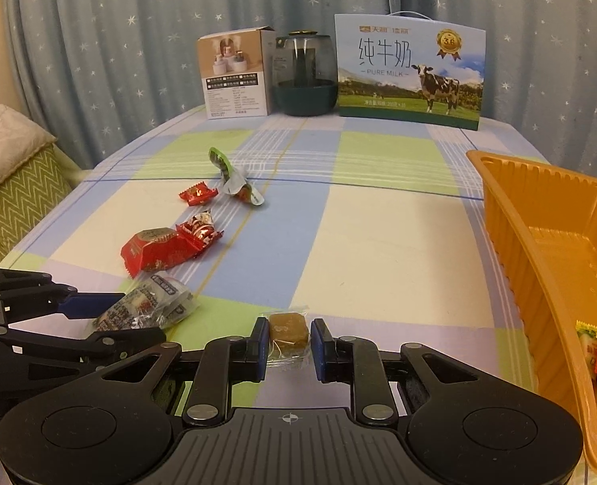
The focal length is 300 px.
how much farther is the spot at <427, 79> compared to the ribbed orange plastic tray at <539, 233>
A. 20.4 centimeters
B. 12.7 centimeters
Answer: A.
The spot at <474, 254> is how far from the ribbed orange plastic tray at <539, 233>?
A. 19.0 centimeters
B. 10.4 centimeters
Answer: B.
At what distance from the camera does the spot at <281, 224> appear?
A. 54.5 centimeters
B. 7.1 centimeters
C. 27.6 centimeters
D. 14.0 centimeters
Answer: C.
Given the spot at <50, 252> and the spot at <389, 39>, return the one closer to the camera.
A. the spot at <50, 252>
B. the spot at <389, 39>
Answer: A.
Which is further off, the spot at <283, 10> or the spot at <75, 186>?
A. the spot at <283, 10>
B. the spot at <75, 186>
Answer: B.
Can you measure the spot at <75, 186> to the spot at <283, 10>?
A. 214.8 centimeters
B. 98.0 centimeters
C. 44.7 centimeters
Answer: B.
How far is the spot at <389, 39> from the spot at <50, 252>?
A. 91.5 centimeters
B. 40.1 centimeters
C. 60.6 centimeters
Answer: C.
